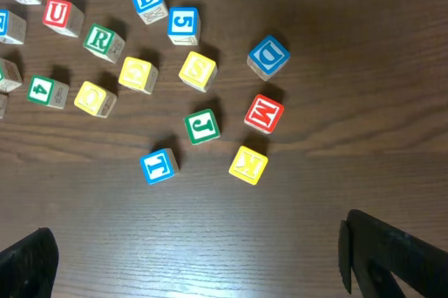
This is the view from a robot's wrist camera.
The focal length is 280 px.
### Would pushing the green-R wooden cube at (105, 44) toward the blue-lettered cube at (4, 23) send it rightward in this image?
no

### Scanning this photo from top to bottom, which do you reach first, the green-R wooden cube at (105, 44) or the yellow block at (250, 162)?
the green-R wooden cube

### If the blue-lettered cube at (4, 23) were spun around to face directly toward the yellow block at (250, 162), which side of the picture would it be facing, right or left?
right

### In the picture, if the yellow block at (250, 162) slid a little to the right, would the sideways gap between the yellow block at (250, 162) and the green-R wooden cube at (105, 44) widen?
yes

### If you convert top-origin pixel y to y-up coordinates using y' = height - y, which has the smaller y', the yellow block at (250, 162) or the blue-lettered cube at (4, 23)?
the yellow block

